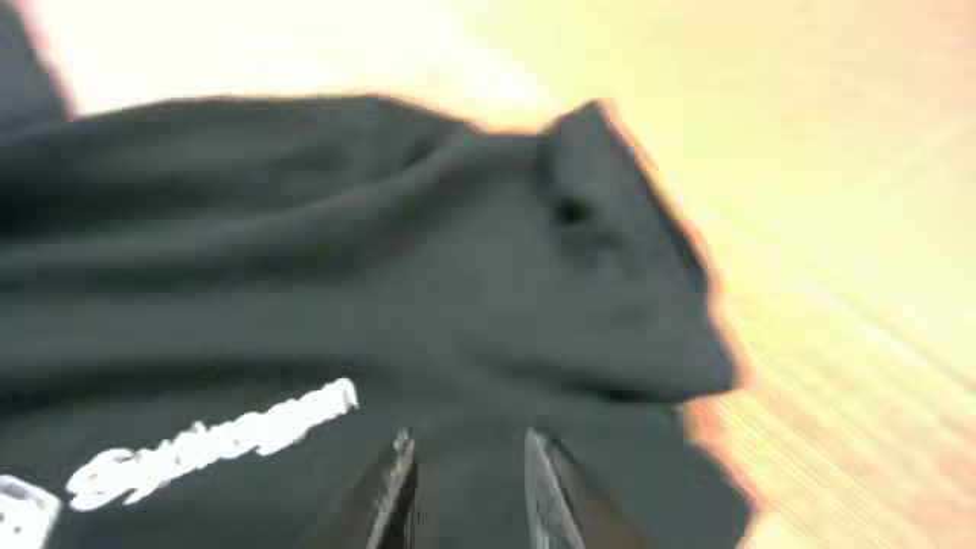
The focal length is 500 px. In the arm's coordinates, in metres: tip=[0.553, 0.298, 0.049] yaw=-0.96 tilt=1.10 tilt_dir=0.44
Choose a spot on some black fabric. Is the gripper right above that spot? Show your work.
Black fabric: pixel (263, 249)
Going straight down, the gripper lands at: (423, 507)
Gap right in the image ~ -0.060 m
Gap up in the image ~ 0.073 m
Image right, in the arm's axes = (cos(yaw), sin(yaw)) = (cos(-0.96), sin(-0.96)) = (0.574, -0.819)
Image up, in the arm's axes = (-sin(yaw), cos(yaw)) = (0.819, 0.574)
Move = gap right * image right + gap up * image up = -0.060 * (0.574, -0.819) + 0.073 * (0.819, 0.574) = (0.025, 0.091) m
Goal = tip + move = (0.553, 0.298) + (0.025, 0.091) = (0.578, 0.389) m
Length of the move = sqrt(0.025**2 + 0.091**2) = 0.094 m
Lined up (within 0.02 m)? 0.094 >= 0.02, so no
